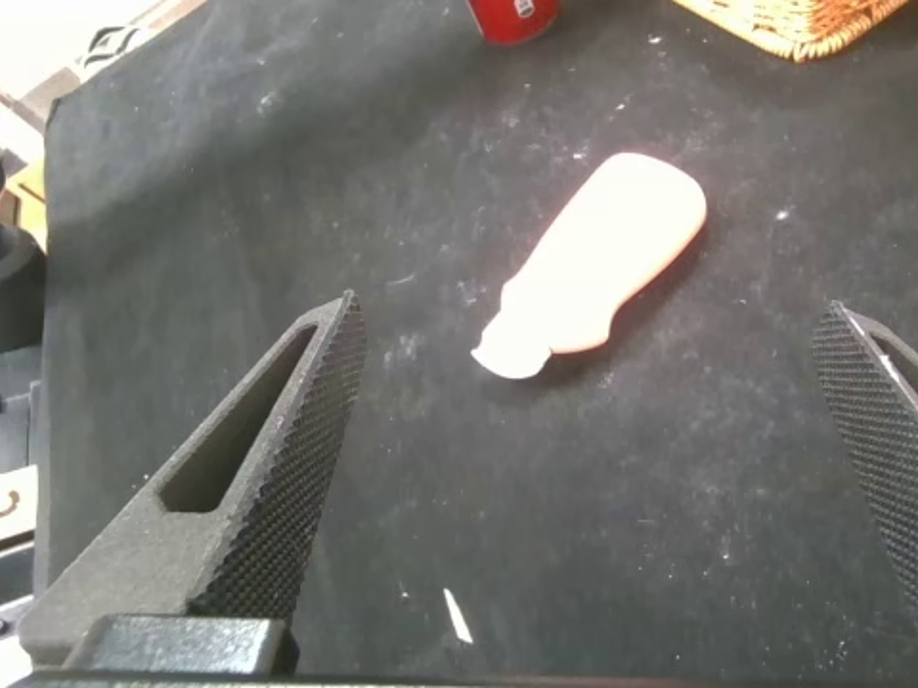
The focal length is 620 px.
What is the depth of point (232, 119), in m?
0.487
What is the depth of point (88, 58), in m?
1.838
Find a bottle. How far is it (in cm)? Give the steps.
Location: (630, 220)
Opposite edges: (499, 374), (674, 169)
Size in pixels = √((674 − 499)² + (374 − 169)²) = 270 px
True size ≈ 11.7 cm
Distance = focal length × true size / size in pixels = 620 × 11.7 / 270 = 26.9 cm
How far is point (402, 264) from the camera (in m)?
0.337
